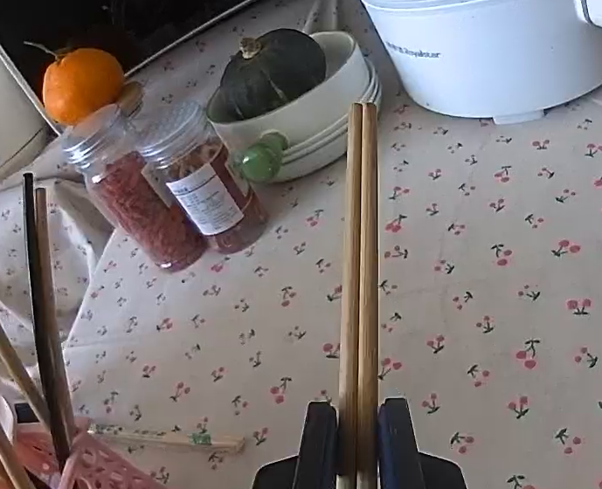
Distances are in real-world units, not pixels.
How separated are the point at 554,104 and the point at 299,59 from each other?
21.4cm

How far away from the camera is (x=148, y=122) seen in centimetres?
40.7

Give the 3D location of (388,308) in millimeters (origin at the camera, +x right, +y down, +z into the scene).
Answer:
(54, 40, 329)

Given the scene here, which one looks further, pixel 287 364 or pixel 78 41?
pixel 78 41

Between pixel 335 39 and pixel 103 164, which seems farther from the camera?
pixel 335 39

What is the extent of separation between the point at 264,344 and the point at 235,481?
0.321 ft

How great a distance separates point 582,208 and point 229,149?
0.280 meters

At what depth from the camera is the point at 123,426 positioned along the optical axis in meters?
0.360

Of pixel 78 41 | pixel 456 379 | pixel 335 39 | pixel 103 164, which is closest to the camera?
pixel 456 379

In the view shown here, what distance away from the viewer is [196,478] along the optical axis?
0.990 ft

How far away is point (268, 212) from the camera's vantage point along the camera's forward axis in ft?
1.513

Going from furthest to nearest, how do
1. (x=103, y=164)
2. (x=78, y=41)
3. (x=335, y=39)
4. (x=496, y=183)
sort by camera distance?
(x=78, y=41), (x=335, y=39), (x=103, y=164), (x=496, y=183)

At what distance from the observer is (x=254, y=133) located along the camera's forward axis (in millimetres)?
431

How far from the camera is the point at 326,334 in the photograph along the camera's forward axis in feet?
1.105

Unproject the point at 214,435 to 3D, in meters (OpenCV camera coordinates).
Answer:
(-0.056, 0.119, 0.321)

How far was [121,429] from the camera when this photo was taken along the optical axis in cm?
36.0

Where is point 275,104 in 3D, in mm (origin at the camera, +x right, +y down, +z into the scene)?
(-23, -118, 443)

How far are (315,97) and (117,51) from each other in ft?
0.934

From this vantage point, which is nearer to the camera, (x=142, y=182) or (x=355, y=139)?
(x=355, y=139)

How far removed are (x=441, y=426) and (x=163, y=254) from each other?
28.5cm

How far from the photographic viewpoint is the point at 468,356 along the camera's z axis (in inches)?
10.93

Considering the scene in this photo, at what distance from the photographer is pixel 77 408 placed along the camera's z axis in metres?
0.396

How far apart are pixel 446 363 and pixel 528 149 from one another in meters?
0.186
